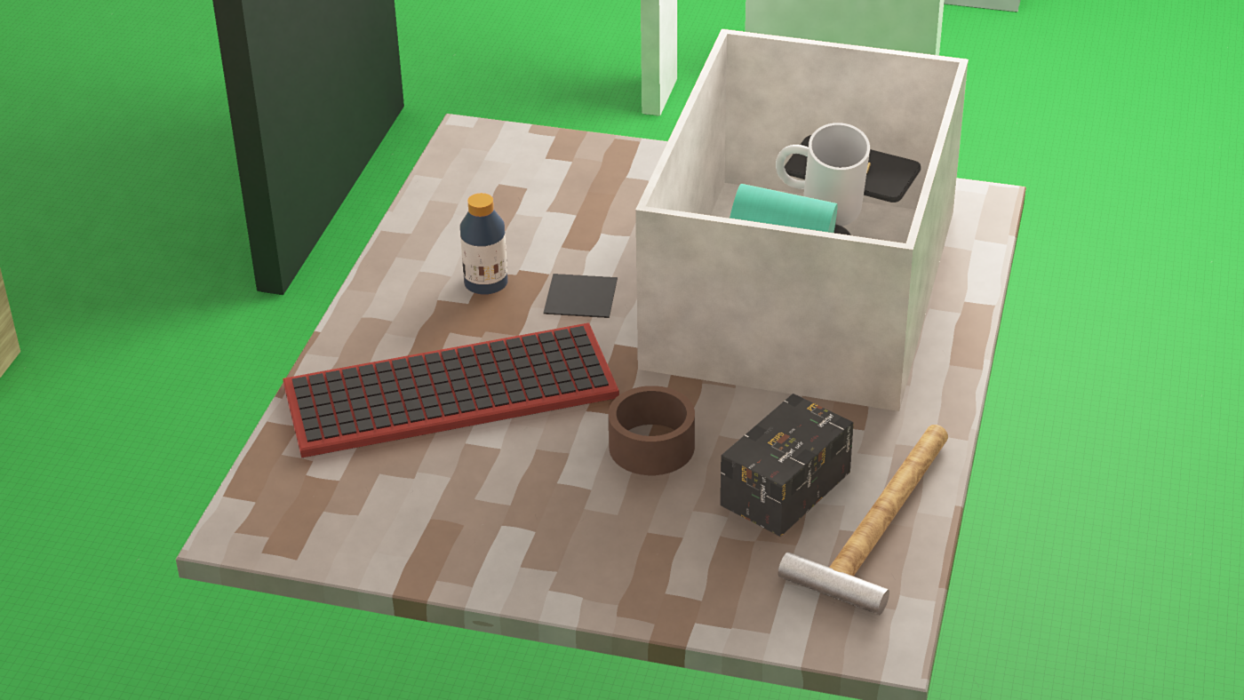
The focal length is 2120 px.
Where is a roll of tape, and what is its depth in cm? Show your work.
Position in the image: (651, 448)
Endpoints: (609, 430), (694, 430)
Size in the image = 694 - 609 = 85 px
Physical size ≈ 9.1 cm
Distance = focal length · physical size / size in the image = 2120 · 9.1 / 85 = 227.0 cm
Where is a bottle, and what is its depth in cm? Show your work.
Position in the image: (483, 246)
Endpoints: (479, 193), (486, 293)
Size in the image = √((486 - 479)² + (293 - 193)²) = 100 px
Physical size ≈ 12.5 cm
Distance = focal length · physical size / size in the image = 2120 · 12.5 / 100 = 265.0 cm
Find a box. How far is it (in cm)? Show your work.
Position in the image: (785, 464)
Endpoints: (733, 512), (838, 415)
Size in the image = √((838 - 733)² + (512 - 415)²) = 143 px
Physical size ≈ 15.1 cm
Distance = focal length · physical size / size in the image = 2120 · 15.1 / 143 = 223.9 cm
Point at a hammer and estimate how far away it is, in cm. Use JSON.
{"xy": [866, 535], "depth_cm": 216.0}
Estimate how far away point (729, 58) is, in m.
2.595
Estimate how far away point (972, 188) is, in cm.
269.5
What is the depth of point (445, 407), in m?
2.343
